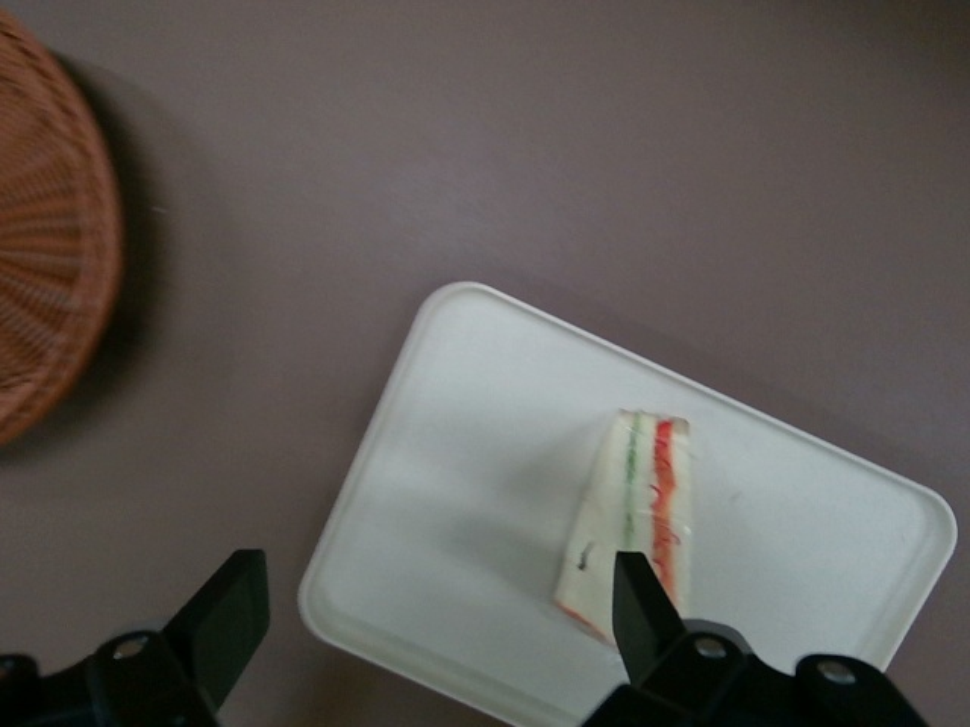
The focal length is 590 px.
The fingertips would come level with the tray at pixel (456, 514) after a forward move of 22.0 centimeters.
The sideways correction needed to align the end effector with the sandwich is 10.7 centimeters to the right.
